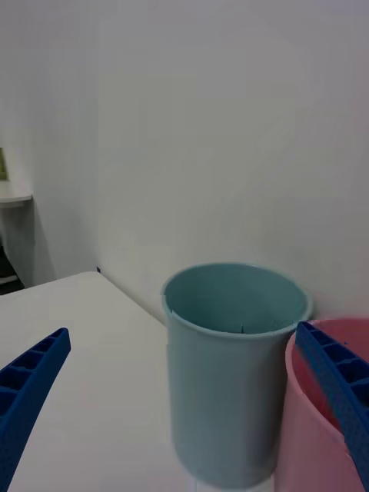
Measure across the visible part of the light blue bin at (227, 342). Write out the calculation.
Real size ~ 26.7 cm
Opposite edges: (195, 476), (245, 264)
Size in the image = sqrt((245 - 195)**2 + (476 - 264)**2) = 218 px
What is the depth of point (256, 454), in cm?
32.9
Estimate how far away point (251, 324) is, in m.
0.42
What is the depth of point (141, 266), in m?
0.70
